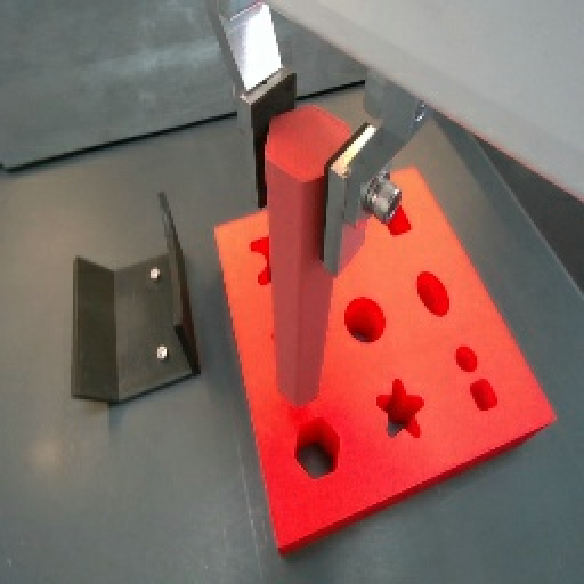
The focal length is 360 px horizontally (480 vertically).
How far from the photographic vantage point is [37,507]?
0.297 meters

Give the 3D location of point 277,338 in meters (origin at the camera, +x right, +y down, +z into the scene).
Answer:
(-0.005, 0.020, 0.198)

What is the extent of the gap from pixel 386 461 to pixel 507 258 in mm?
257

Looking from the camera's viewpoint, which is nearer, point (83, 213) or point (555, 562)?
point (555, 562)

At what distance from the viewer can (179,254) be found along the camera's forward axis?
36.5 centimetres

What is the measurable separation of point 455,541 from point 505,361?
0.387 ft

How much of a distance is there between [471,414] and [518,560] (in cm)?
9.5

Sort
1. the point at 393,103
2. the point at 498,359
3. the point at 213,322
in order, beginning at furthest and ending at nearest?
the point at 213,322 → the point at 498,359 → the point at 393,103

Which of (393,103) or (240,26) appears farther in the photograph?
(240,26)

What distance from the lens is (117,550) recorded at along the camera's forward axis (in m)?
0.283

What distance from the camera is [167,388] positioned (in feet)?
1.117

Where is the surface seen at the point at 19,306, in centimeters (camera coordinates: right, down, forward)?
(-28.7, 1.2, 38.0)

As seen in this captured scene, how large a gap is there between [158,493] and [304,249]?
9.65 inches

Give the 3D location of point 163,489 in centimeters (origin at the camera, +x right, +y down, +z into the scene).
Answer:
(-10.5, 12.7, 30.2)

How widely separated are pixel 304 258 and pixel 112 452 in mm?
265

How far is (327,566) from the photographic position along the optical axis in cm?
27.8

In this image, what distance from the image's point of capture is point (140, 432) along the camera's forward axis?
323 millimetres

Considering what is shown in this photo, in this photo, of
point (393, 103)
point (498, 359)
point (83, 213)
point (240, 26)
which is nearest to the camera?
point (393, 103)

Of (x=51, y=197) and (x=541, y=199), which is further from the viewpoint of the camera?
(x=51, y=197)

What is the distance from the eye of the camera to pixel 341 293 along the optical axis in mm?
327

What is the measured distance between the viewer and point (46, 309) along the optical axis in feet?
1.242

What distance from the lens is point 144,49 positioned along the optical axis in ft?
1.557

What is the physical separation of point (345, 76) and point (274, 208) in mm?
463
